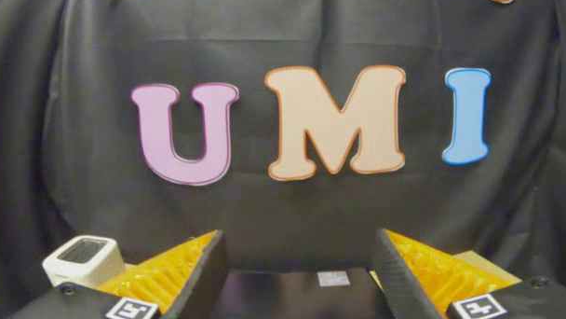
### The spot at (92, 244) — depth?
The camera is 0.585 m from the spot at (92, 244).

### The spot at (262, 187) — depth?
The camera is 0.762 m from the spot at (262, 187).

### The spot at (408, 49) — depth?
The camera is 0.691 m from the spot at (408, 49).

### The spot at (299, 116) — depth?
The camera is 0.718 m from the spot at (299, 116).

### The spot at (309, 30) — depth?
The camera is 0.684 m from the spot at (309, 30).

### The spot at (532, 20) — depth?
The camera is 0.666 m from the spot at (532, 20).

